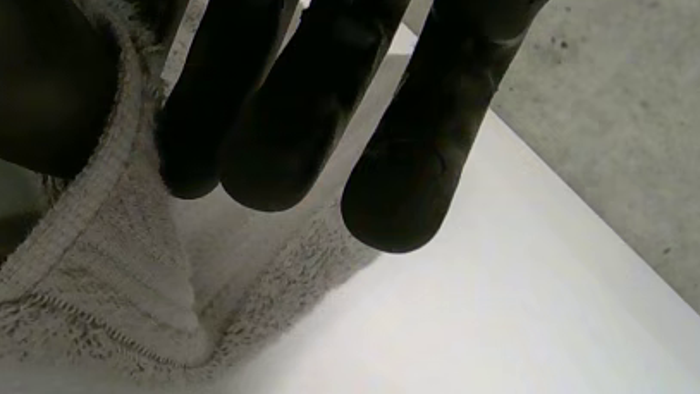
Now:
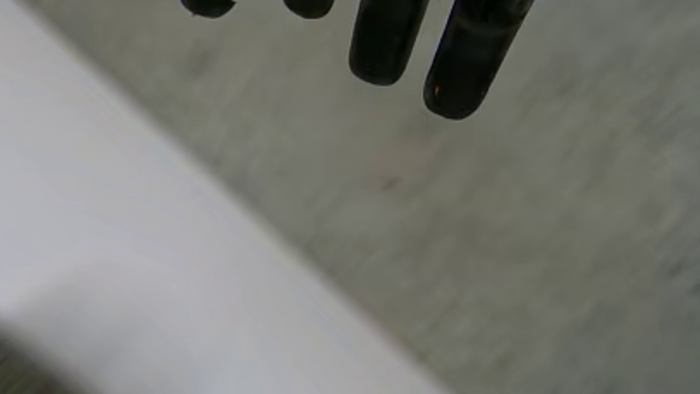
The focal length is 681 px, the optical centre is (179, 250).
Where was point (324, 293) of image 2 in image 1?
[680, 308]
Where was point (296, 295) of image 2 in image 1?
[653, 304]
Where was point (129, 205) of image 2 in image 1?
[488, 188]
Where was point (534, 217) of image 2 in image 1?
out of view
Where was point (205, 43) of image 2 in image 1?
[568, 31]
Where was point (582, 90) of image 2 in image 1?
out of view
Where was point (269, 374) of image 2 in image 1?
[640, 379]
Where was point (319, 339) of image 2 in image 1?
[683, 355]
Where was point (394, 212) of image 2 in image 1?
out of view
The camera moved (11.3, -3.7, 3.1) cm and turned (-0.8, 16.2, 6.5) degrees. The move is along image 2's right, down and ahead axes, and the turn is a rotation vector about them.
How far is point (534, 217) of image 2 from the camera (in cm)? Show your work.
Same point in image 1: out of view, so can't triangulate
Estimated depth ≈ 56.0 cm
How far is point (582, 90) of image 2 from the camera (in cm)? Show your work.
Same point in image 1: out of view, so can't triangulate
Estimated depth ≈ 52.1 cm
